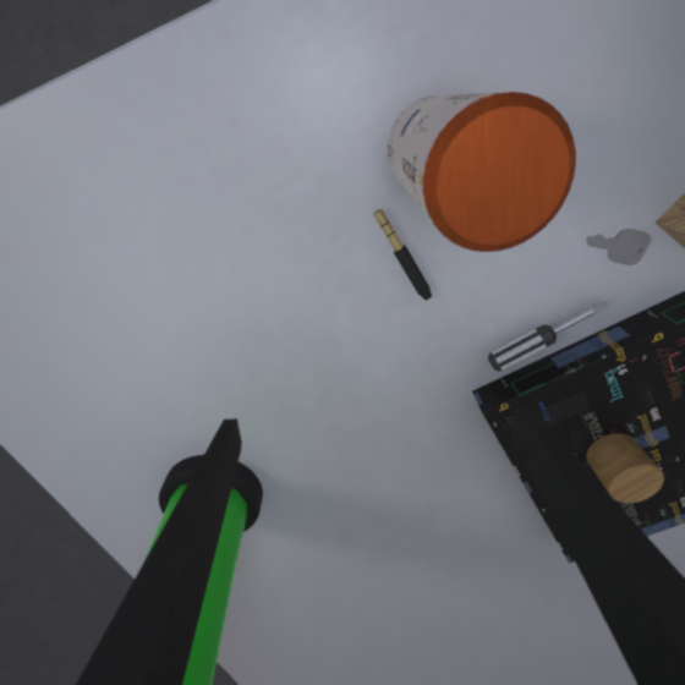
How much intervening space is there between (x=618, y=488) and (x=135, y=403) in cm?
37.7

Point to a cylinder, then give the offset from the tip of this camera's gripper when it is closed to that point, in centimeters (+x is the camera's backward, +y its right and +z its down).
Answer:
(624, 469), offset (-16.0, 19.0, 6.2)

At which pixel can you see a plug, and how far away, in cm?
(404, 257), 29.2 cm

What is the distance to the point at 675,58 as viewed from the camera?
0.247 m

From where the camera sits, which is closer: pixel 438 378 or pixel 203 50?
pixel 203 50

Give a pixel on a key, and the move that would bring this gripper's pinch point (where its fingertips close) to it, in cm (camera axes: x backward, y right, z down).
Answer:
(623, 246), offset (-14.3, 17.8, -9.4)

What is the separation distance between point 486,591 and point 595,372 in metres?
0.309

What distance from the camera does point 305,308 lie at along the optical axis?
0.320 metres

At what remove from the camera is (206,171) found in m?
0.274

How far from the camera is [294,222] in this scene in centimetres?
28.9

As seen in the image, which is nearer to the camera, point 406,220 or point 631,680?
point 406,220

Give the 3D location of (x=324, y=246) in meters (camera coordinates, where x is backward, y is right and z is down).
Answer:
(-0.297, -0.012, -0.065)

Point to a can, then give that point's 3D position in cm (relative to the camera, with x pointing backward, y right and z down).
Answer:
(485, 165), at (-14.8, 4.8, -6.0)

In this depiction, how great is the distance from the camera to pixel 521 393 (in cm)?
32.4

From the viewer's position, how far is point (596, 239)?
0.294 meters

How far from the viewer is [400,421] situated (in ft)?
1.216

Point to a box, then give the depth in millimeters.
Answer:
(604, 401), 327 millimeters

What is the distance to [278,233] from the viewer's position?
0.960 feet

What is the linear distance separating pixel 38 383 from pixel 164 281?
0.144m

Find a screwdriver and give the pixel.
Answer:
(536, 340)

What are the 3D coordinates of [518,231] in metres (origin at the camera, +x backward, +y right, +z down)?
(-0.159, 0.064, -0.040)

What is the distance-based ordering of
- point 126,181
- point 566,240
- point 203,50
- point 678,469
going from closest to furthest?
point 203,50 < point 126,181 < point 566,240 < point 678,469

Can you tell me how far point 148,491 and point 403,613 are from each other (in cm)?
32.1
